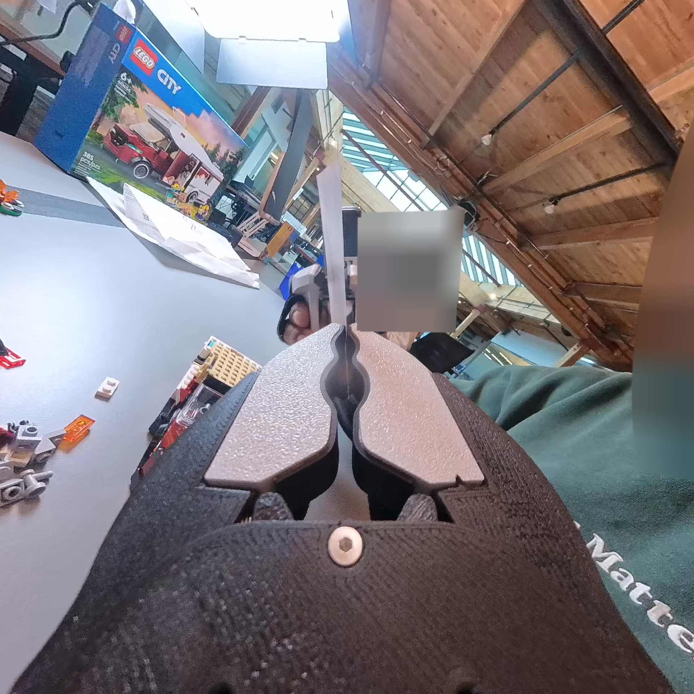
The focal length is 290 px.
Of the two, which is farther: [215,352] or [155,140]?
[155,140]

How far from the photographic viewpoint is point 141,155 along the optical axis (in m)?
0.492

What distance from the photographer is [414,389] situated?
0.090 metres

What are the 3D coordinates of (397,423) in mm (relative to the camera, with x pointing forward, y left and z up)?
(78, -14, -20)

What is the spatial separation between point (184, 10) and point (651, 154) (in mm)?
3863

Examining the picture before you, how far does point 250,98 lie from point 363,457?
606.2 cm

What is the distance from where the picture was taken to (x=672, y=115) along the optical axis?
2.117 meters

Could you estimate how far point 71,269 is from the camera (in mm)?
270

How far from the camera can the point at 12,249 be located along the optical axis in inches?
9.42

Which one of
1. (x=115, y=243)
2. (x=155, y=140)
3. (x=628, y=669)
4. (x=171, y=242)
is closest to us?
(x=628, y=669)

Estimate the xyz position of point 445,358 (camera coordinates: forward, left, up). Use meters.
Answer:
(1.510, -0.511, -0.057)

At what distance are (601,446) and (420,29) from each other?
4.790 metres

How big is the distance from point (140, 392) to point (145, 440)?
0.044 meters

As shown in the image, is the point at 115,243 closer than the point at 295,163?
Yes

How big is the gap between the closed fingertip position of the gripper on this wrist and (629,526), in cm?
26.6

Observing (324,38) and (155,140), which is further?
(324,38)

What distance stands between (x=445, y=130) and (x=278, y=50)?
16.236 ft

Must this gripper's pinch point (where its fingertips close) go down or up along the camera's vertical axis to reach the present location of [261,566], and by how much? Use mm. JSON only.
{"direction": "down", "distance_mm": 45}

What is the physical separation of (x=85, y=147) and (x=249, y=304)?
1.043 feet

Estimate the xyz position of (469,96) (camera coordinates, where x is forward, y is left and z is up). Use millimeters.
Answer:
(3533, -1489, 3041)

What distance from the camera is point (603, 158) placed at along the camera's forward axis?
2979 millimetres

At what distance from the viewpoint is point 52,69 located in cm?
141.4

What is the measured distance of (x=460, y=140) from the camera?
14.238 feet

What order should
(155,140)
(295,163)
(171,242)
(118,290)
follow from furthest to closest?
(295,163) → (155,140) → (171,242) → (118,290)

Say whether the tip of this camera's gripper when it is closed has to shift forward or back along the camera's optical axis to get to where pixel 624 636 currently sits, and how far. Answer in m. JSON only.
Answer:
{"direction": "back", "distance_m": 0.101}

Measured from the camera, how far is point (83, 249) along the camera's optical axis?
31.0 centimetres

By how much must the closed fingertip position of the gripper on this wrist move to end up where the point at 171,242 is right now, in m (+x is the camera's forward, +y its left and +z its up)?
(0.286, 0.259, 0.145)
